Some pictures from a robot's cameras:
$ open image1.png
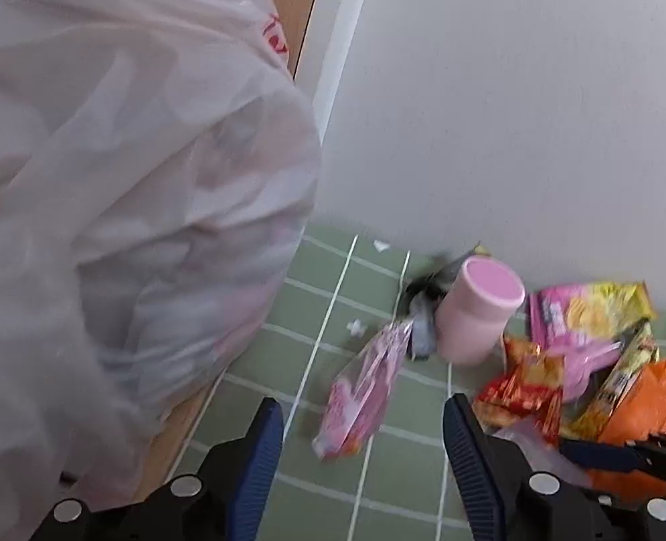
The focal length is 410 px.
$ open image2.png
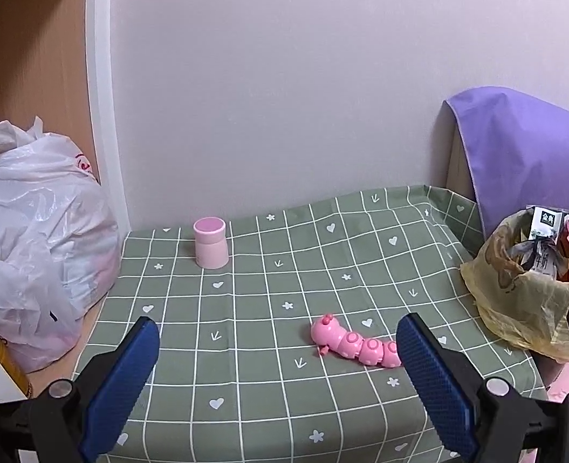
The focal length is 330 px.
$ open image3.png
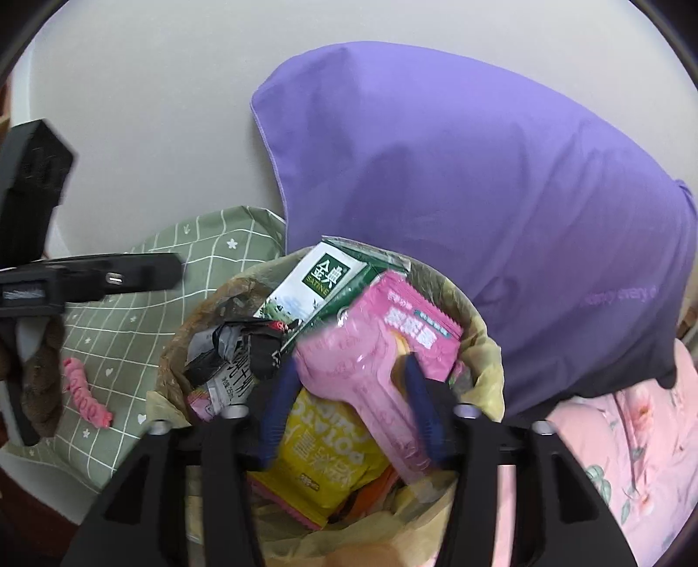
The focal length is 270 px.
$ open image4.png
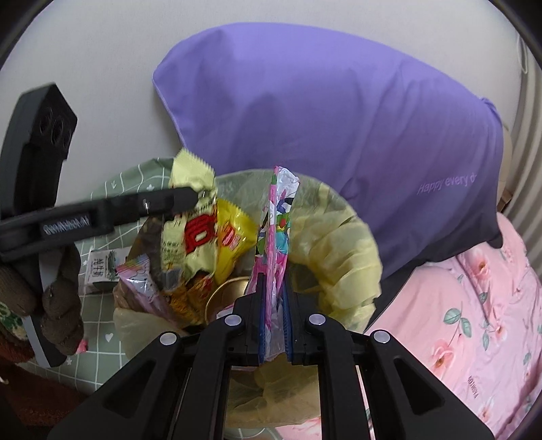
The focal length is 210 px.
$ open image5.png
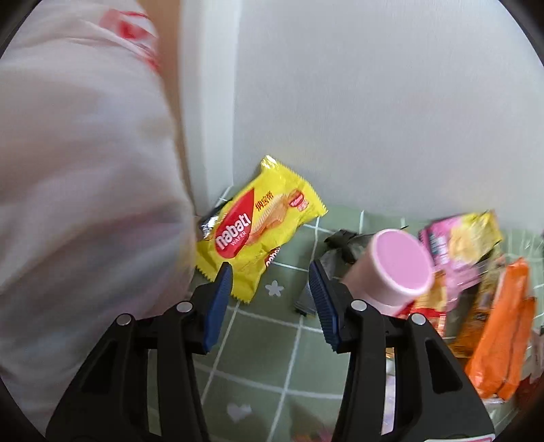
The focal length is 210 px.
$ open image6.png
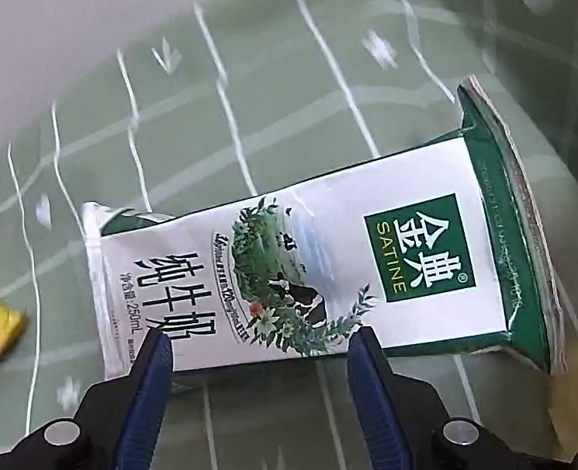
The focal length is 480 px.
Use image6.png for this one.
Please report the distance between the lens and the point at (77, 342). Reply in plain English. The depth of the point at (77, 342) is 7.4 inches.
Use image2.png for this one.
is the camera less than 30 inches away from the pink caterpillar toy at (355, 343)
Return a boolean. true
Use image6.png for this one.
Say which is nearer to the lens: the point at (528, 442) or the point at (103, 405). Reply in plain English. Of the point at (103, 405) and the point at (528, 442), the one nearer the lens is the point at (103, 405).
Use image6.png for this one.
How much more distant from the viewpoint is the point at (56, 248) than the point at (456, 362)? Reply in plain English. Behind the point at (456, 362), at a greater camera distance, sits the point at (56, 248), by 2.9 inches.
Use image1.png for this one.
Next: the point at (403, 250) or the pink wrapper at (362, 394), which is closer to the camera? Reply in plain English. Of the point at (403, 250) and the pink wrapper at (362, 394), the camera is closer to the pink wrapper at (362, 394).
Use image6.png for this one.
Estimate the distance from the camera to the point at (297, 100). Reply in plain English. The camera's distance to the point at (297, 100) comes out to 7.0 inches.
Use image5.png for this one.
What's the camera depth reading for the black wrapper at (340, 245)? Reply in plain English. The camera's distance to the black wrapper at (340, 245) comes out to 6.9 inches.
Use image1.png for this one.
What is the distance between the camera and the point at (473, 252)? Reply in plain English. From where the picture was taken, the point at (473, 252) is about 14.1 inches away.
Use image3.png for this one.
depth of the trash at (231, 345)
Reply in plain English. The trash at (231, 345) sits 6.6 inches from the camera.
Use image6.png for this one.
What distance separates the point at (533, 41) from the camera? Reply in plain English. The camera is separated from the point at (533, 41) by 7.6 inches.
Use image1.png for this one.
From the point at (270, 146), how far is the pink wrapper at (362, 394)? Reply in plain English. A straight line from the point at (270, 146) to the pink wrapper at (362, 394) would be 6.6 inches long.
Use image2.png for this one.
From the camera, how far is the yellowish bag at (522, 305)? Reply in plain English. The z-distance from the camera to the yellowish bag at (522, 305) is 14.1 inches.
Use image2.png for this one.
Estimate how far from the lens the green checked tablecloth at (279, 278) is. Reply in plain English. In camera coordinates, the green checked tablecloth at (279, 278) has a depth of 19.6 inches.
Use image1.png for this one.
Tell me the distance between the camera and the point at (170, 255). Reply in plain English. The distance from the camera to the point at (170, 255) is 5.6 inches.
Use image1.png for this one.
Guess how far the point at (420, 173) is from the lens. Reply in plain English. The depth at the point at (420, 173) is 13.3 inches.
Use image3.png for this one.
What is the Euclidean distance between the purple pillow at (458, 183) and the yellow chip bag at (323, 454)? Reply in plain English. The yellow chip bag at (323, 454) lies at a distance from the purple pillow at (458, 183) of about 9.1 inches.
